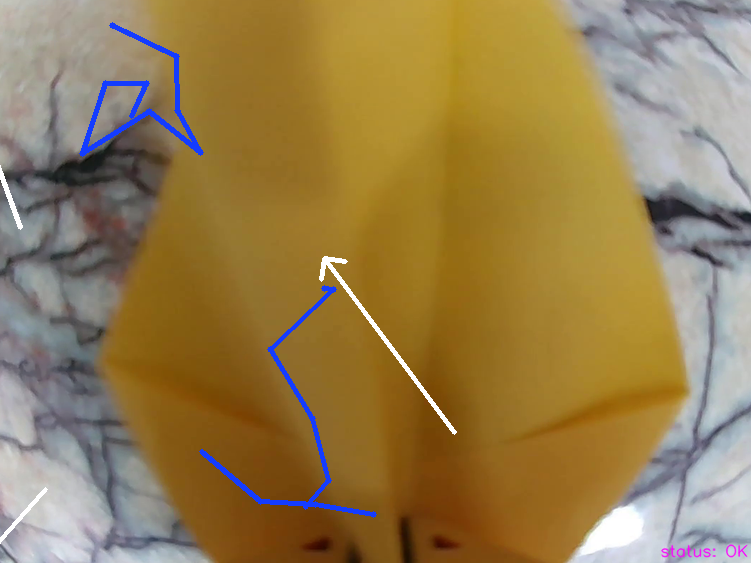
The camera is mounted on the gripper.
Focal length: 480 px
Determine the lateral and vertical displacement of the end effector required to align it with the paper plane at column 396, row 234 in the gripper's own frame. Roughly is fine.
Needs 9 millimetres right and 54 millimetres up to point at the paper plane at column 396, row 234.

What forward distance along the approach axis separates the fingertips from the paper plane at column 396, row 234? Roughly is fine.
Roughly 20 millimetres ahead of the tips.

